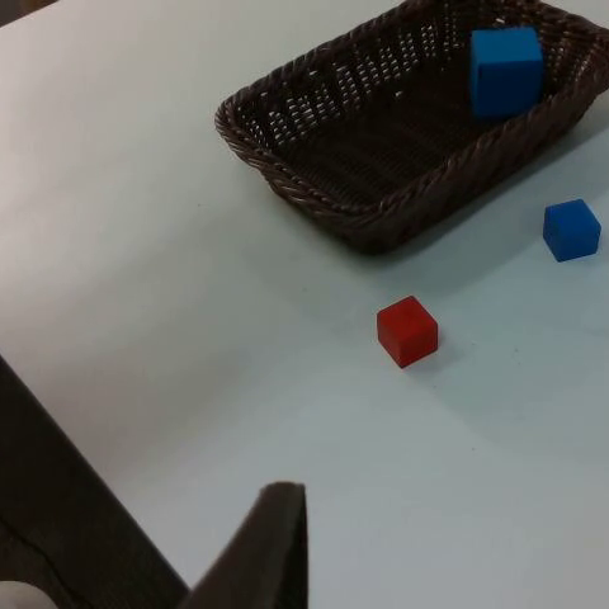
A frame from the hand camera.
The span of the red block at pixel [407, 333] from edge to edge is 1.5 inches.
